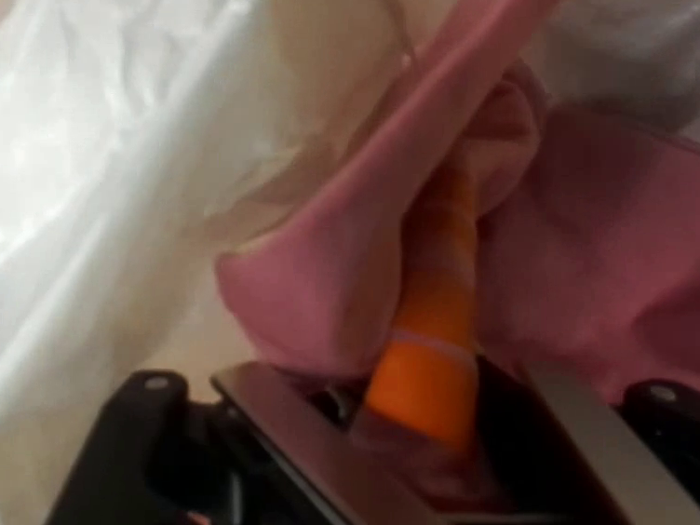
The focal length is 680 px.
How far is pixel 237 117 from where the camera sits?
128 millimetres

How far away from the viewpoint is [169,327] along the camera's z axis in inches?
5.95

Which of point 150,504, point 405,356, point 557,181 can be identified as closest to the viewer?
point 150,504

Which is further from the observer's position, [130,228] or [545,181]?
[545,181]

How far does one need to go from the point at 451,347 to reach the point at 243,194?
5.1 centimetres

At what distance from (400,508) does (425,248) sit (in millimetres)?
62

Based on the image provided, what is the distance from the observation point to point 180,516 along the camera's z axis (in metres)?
0.09

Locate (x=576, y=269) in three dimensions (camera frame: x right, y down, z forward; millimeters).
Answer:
(59, 2, 183)

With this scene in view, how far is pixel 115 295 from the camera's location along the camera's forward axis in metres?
0.14

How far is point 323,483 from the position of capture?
0.09 meters

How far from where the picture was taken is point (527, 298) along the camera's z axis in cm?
18.4

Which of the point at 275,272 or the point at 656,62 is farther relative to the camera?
the point at 656,62

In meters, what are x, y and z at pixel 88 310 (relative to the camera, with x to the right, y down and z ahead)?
(-0.055, 0.010, 0.141)

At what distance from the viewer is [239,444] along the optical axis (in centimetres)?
10.7

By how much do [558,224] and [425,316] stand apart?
0.07 m

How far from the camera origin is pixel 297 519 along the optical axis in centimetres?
9.2

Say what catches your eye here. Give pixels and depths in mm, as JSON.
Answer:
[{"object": "orange strip", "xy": [424, 385], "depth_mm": 129}]

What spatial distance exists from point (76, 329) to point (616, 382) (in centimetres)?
13.1
